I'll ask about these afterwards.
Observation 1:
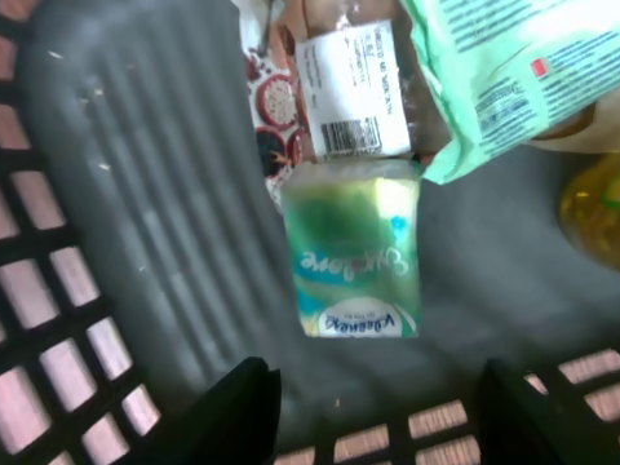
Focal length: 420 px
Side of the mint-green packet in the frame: right.
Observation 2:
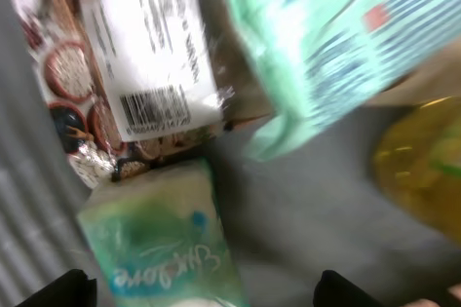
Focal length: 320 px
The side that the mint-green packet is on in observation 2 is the left.
